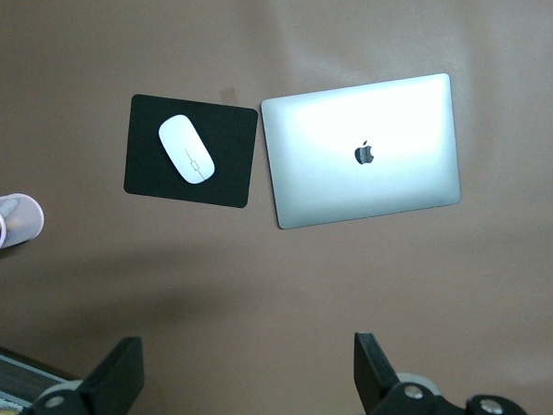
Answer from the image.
Along the camera's viewing axis, the point at column 96, row 264 is 60.8 centimeters out.
The range from the camera to the point at column 482, row 166 is 59.1 centimeters.
From the lens, the point at column 311, row 382 is about 63.3 centimeters away.
Straight-line distance, the point at column 332, row 199 to the point at column 19, row 226: 49.4 centimeters.
In camera coordinates, the point at column 19, row 226 has a depth of 55.0 centimeters.
